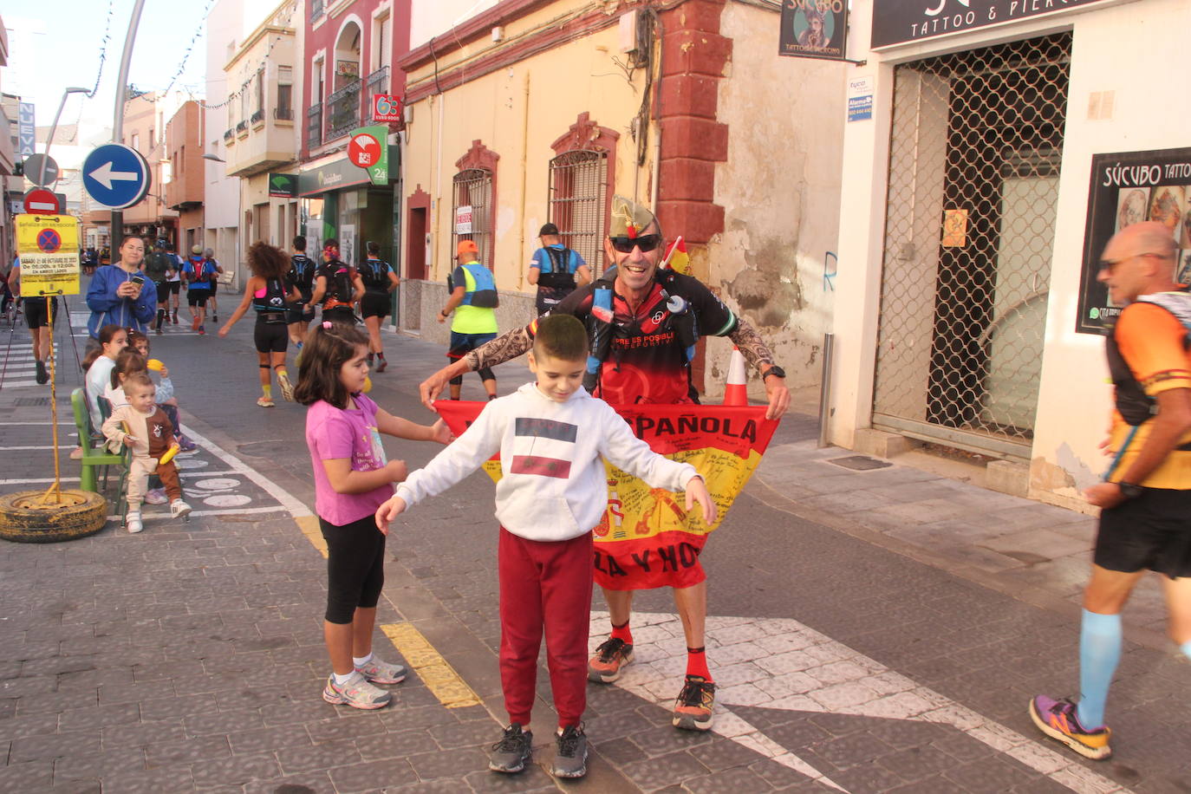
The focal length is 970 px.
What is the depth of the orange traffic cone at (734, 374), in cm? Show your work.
Endpoints: (735, 349), (735, 406)
Physical span ≈ 24.5 cm
Span in the image = 406 - 349 = 57 px
Distance = focal length * physical span / span in the image = 970 * 24.5 / 57 = 416.9 cm
